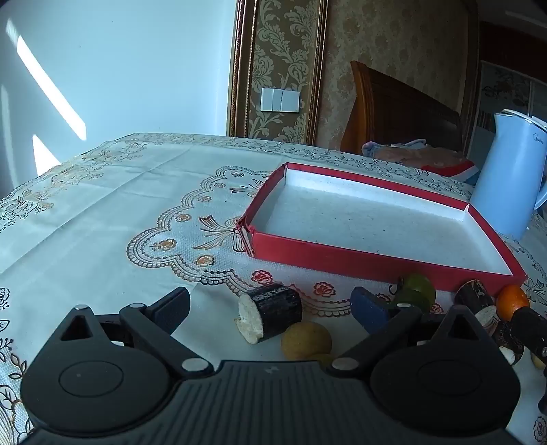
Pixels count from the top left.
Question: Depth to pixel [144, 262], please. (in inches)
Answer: 8.2 inches

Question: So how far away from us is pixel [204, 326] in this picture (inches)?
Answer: 6.3 inches

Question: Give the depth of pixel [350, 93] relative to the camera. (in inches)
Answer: 44.5 inches

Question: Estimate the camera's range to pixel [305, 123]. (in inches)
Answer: 40.2 inches

